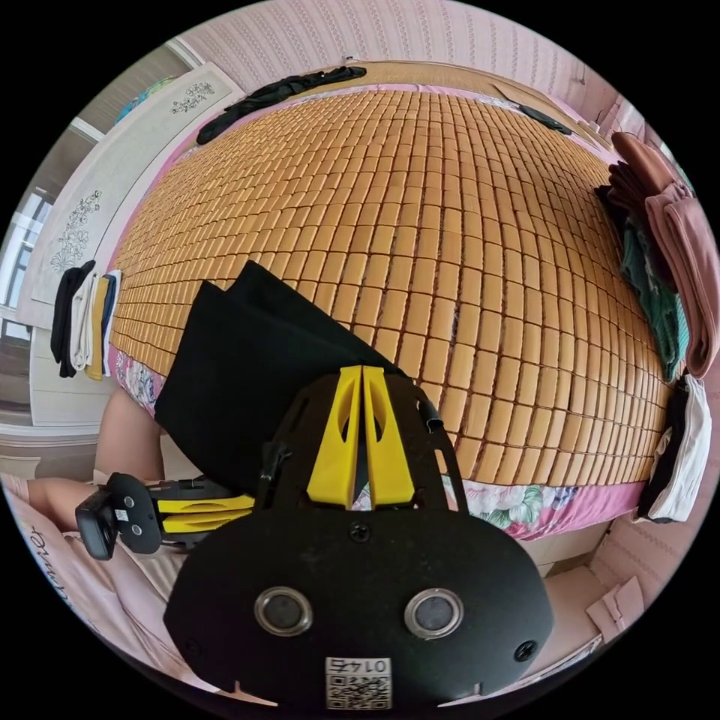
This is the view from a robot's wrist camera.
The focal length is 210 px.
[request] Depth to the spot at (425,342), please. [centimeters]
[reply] 19.5 cm
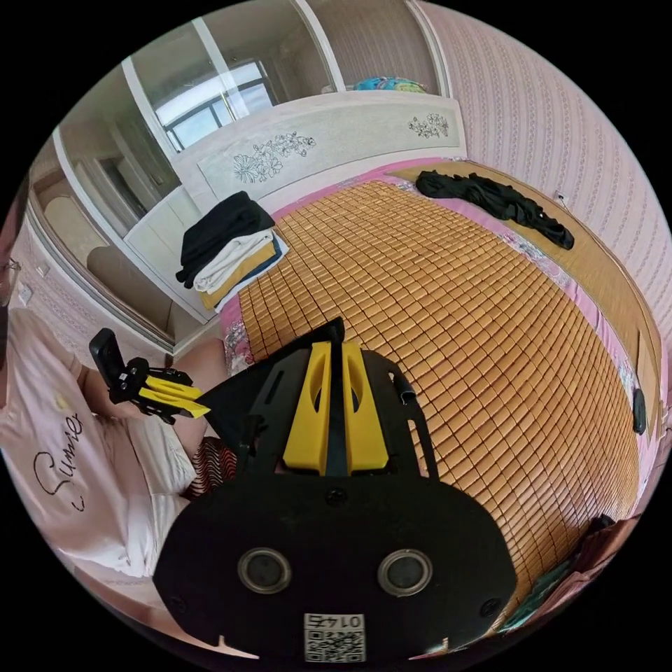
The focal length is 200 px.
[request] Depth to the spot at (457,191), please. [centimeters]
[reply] 59.4 cm
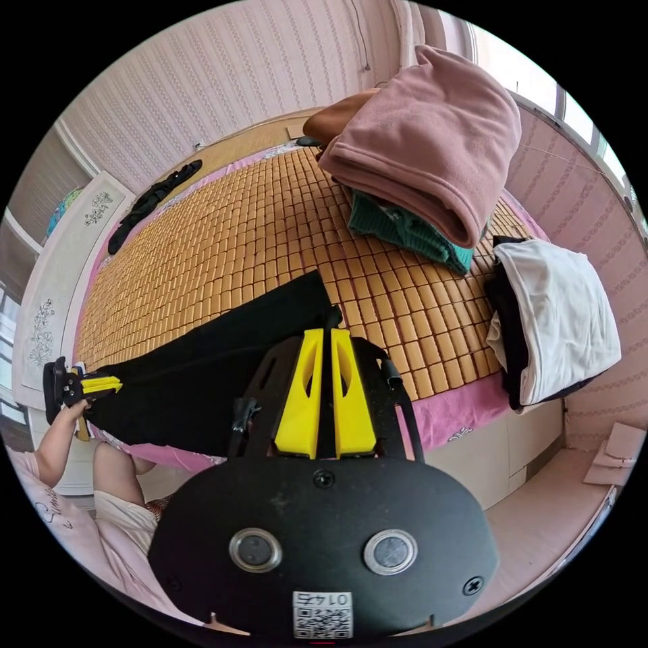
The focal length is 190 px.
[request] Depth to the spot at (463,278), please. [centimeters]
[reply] 26.0 cm
